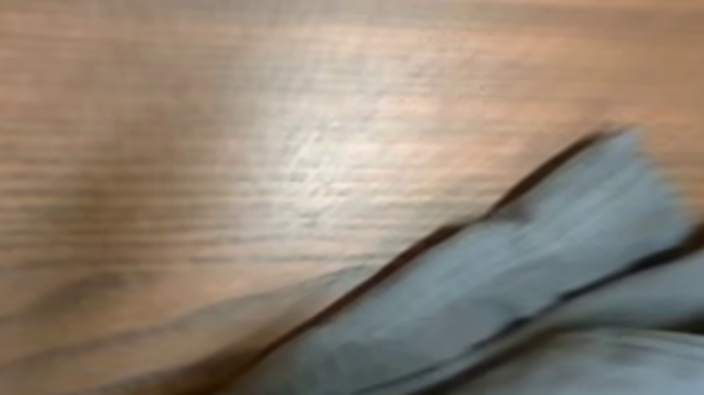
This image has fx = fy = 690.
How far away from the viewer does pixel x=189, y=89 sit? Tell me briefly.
Measured from the camera, pixel x=189, y=89 is 0.23 m away.
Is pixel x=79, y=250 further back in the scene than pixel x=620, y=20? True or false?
False
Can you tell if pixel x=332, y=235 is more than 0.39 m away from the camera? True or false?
False
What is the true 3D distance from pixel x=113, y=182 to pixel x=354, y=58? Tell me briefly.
The real-world distance between pixel x=113, y=182 and pixel x=354, y=58 is approximately 0.09 m.
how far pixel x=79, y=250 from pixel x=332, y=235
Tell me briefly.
Pixel x=332, y=235 lies at a distance from pixel x=79, y=250 of about 0.08 m.
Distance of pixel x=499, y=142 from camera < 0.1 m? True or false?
False
